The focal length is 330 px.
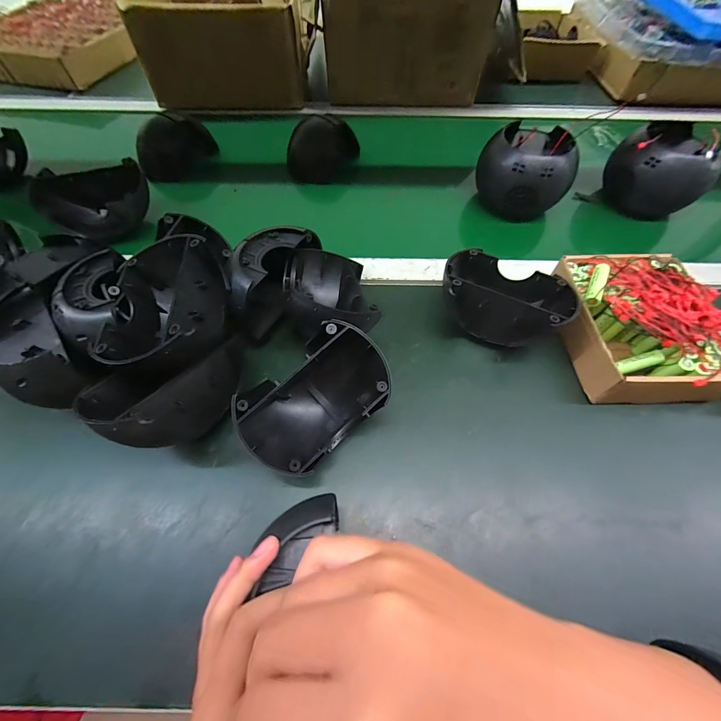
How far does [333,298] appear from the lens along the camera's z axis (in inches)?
15.53

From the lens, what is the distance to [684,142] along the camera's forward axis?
487 millimetres

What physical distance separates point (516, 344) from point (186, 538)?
36.2 cm

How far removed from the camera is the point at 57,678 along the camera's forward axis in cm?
23.2

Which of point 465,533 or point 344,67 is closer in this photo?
point 465,533

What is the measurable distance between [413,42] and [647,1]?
55.0cm

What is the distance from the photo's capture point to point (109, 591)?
0.845 ft

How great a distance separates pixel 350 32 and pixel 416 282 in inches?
19.78

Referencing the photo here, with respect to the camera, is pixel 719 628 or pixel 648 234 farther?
pixel 648 234

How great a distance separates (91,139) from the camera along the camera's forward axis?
66.9 cm

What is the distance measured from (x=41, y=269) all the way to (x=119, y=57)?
0.693 metres

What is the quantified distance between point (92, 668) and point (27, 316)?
0.287 meters

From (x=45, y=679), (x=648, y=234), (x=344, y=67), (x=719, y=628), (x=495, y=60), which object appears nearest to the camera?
(x=45, y=679)

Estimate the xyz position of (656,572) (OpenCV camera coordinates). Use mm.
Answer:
(246, 177, 274)

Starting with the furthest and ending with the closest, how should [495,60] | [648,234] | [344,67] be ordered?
[495,60], [344,67], [648,234]

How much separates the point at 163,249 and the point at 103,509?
23.9 centimetres

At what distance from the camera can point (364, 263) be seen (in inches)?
17.30

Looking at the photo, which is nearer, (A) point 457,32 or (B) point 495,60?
(A) point 457,32

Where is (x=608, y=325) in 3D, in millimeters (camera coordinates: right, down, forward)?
(267, -37, 355)

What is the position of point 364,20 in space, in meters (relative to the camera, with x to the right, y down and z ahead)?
(0.007, -0.584, 0.565)

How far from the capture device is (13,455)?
306mm

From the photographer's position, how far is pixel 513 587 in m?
0.265

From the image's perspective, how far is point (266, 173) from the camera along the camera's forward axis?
2.146 ft
